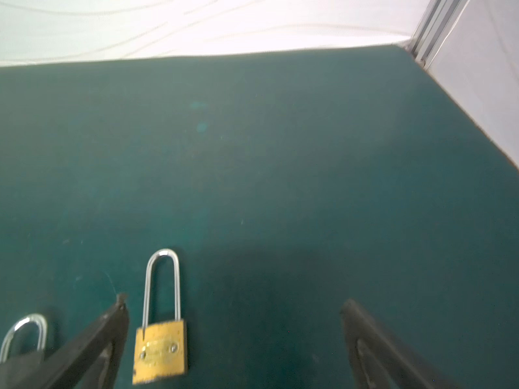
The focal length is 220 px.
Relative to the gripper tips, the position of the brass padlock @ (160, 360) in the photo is lower.
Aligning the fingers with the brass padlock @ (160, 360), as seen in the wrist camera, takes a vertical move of 5.1 centimetres down.
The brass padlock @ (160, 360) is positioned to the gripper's left.
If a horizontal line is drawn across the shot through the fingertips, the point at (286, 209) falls above it.
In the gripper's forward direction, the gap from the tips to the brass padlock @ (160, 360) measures 0.9 centimetres.
